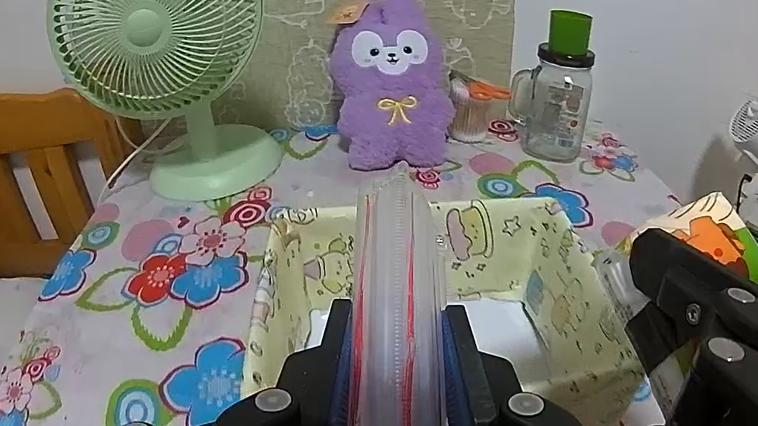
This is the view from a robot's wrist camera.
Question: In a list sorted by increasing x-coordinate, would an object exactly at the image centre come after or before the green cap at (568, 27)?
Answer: Before.

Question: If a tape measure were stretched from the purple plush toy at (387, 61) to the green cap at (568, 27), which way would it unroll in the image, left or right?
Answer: Right.

